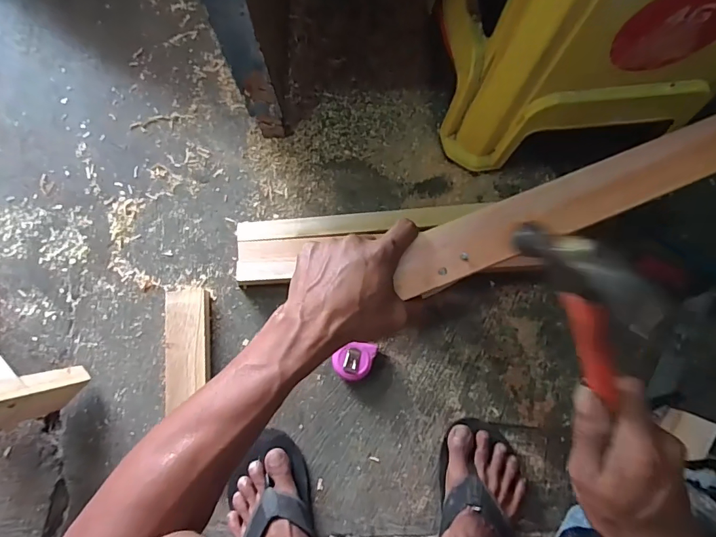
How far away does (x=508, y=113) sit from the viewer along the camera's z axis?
1.874 ft

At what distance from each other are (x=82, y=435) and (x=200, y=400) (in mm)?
434

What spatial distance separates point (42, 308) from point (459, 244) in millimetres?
629

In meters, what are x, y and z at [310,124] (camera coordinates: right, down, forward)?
(-0.079, -0.238, 0.714)

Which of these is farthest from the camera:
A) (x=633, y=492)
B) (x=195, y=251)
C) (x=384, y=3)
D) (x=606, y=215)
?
(x=384, y=3)

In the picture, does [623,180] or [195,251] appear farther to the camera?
[195,251]

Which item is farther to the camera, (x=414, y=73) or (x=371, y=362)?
(x=414, y=73)

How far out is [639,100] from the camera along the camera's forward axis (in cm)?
54.9

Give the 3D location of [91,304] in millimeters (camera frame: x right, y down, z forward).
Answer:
(-409, 56, 652)

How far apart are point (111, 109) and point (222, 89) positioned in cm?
18.6

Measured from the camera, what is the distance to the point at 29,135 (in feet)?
2.335

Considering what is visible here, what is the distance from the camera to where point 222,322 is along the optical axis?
65.2cm

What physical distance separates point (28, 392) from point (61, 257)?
9.23 inches

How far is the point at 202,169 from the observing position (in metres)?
0.700

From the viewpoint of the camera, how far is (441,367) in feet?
2.103

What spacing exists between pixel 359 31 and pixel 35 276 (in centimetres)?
65.7

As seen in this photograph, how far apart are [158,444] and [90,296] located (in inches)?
17.75

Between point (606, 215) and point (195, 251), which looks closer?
point (606, 215)

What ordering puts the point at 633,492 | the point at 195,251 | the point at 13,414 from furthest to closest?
the point at 195,251, the point at 13,414, the point at 633,492

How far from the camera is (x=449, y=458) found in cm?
59.7

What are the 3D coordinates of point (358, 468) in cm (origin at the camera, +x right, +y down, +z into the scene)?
(-0.1, 28.7, 61.8)

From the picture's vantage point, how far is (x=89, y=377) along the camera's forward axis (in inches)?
23.91

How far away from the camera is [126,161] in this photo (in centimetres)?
69.8
